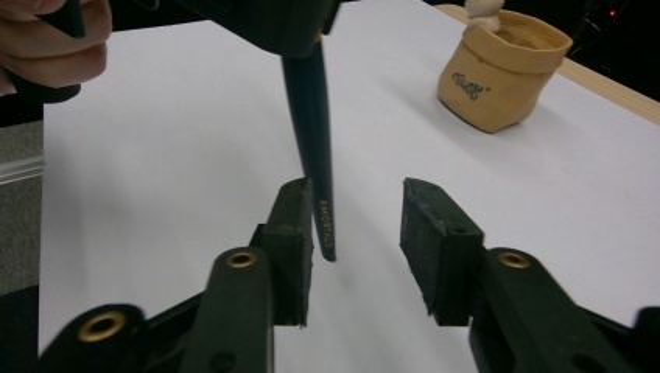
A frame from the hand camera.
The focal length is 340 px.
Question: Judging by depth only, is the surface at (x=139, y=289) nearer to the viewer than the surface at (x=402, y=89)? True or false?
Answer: True

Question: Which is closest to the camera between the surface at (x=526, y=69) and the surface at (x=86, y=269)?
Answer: surface at (x=86, y=269)

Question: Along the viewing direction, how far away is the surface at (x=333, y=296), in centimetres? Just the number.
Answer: 18.4

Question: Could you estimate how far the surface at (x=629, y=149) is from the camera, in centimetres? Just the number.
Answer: 29.0

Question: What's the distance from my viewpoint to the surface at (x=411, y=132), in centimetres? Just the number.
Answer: 28.8

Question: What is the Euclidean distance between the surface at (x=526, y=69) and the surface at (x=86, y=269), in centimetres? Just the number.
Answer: 31.8

